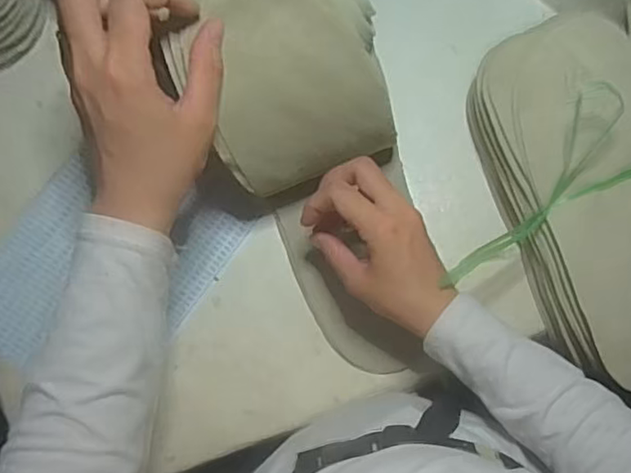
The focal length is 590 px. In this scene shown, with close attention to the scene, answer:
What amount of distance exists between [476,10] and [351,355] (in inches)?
12.17

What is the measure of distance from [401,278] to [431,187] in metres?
0.141

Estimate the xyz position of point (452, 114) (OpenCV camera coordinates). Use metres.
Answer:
(0.117, -0.100, 0.499)

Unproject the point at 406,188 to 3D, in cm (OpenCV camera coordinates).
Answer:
(7.8, -3.8, 49.0)

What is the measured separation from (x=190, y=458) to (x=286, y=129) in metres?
0.264

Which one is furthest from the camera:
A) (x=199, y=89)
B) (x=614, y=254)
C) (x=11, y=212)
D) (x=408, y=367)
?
(x=11, y=212)

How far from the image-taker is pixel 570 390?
1.152ft

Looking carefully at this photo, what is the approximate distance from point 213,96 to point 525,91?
0.221 metres

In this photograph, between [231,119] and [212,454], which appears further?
[212,454]

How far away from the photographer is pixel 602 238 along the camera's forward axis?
1.340ft

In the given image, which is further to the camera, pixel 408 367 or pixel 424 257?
pixel 408 367

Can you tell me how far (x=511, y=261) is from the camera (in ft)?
1.560

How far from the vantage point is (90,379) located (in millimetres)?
342

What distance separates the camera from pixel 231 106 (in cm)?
39.0

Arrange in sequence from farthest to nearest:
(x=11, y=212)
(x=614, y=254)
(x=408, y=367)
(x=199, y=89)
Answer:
(x=11, y=212)
(x=408, y=367)
(x=614, y=254)
(x=199, y=89)

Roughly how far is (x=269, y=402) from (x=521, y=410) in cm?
20.3

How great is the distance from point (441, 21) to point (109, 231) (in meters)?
0.324

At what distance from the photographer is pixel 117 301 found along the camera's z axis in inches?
13.75

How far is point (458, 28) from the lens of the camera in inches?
20.18

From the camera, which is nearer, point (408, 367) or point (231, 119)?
point (231, 119)

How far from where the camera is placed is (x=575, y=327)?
0.415 m

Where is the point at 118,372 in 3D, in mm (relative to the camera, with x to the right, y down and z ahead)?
(-107, 79, 349)

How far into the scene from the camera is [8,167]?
1.698 feet
